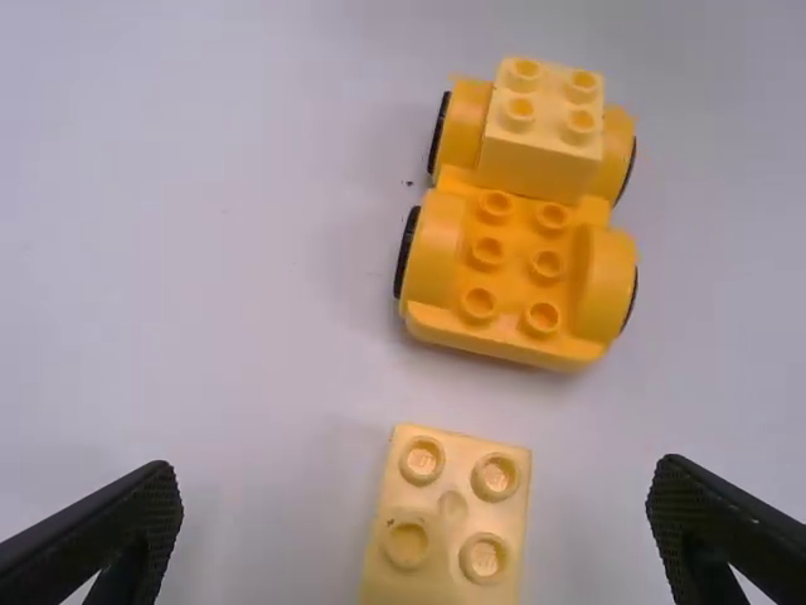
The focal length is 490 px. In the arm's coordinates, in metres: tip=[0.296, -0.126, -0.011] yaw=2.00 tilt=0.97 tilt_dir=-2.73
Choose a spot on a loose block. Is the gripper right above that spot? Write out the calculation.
Loose block: at (451, 506)
Spot straight below the gripper: (415, 494)
Error right in the image: about 0.008 m
Error up in the image: about -0.002 m
Image right, in the arm's axes = (cos(yaw), sin(yaw)) = (cos(2.00), sin(2.00)) = (-0.416, 0.909)
Image up, in the arm's axes = (-sin(yaw), cos(yaw)) = (-0.909, -0.416)
Move = error right * image right + error up * image up = 0.008 * (-0.416, 0.909) + (-0.002) * (-0.909, -0.416) = (-0.002, 0.008) m
Target = tip + move = (0.296, -0.126) + (-0.002, 0.008) = (0.294, -0.118) m
Distance to move = sqrt((-0.002)^2 + 0.008^2) = 0.008 m
Lined up (within 0.02 m)? 0.008 < 0.02, so yes
